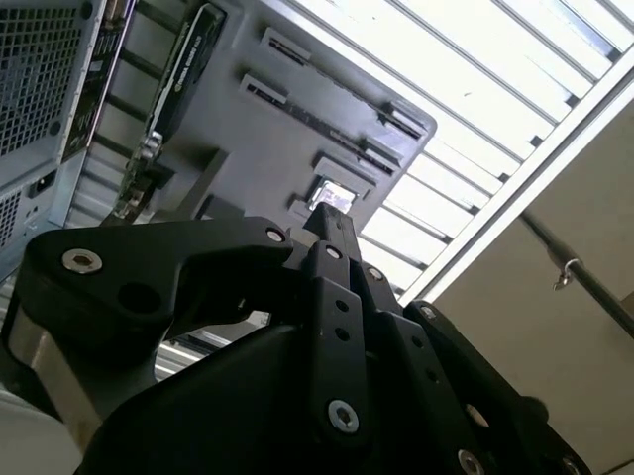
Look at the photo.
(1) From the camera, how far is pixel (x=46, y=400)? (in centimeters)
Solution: about 7.2 centimeters
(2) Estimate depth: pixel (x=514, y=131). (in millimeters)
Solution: about 338 millimeters
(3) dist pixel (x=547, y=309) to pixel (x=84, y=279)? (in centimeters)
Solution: about 174.8 centimeters
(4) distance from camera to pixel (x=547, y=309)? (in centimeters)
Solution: about 151.4 centimeters
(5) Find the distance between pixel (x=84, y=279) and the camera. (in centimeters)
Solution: about 6.7 centimeters
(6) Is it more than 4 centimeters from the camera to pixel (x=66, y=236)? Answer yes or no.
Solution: yes
